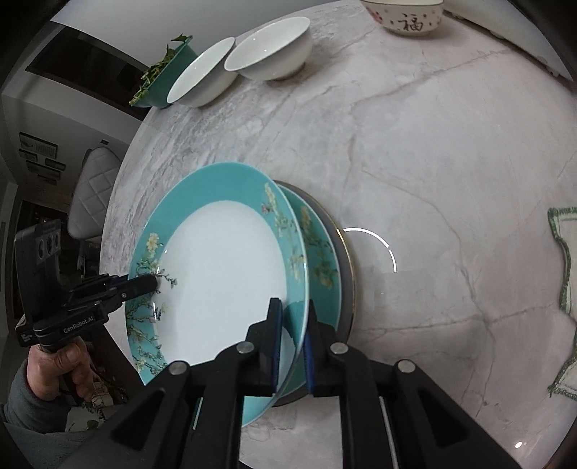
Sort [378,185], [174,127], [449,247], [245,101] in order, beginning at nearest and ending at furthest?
[449,247] < [378,185] < [245,101] < [174,127]

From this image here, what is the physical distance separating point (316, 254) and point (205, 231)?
11.7 cm

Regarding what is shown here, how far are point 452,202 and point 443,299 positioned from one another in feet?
0.207

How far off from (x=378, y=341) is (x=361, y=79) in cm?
22.6

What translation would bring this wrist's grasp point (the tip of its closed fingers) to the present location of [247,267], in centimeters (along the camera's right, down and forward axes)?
(-3.1, -2.2, 3.4)

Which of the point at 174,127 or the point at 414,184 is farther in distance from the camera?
the point at 174,127

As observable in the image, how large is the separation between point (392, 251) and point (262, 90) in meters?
0.242

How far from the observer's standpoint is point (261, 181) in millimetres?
139

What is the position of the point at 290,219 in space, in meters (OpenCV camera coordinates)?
(0.001, -0.016, 0.116)

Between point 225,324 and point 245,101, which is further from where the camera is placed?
point 245,101

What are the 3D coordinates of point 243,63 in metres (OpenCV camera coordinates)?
(-0.055, -0.229, 0.197)

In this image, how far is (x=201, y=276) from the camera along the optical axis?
0.190 metres

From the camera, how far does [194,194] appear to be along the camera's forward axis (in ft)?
0.625

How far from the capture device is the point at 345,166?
0.512 ft

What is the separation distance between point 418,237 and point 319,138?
114mm

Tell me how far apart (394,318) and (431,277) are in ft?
0.112

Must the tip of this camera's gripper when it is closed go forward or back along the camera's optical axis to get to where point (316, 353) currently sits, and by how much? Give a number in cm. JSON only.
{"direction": "back", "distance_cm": 5.0}

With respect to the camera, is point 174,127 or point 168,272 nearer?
point 168,272

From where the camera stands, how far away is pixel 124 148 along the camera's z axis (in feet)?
4.796

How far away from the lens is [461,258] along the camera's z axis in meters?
0.106

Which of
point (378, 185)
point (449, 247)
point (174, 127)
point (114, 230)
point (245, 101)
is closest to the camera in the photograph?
point (449, 247)

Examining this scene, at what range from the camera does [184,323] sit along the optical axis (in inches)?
7.50

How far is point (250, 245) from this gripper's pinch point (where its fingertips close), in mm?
60

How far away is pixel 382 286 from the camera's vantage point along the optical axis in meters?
0.130

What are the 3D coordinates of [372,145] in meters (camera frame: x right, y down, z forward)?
(0.064, -0.079, 0.147)

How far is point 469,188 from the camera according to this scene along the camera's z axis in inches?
4.20

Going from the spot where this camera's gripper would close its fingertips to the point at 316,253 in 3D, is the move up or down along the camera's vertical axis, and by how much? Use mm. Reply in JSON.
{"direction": "up", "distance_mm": 33}
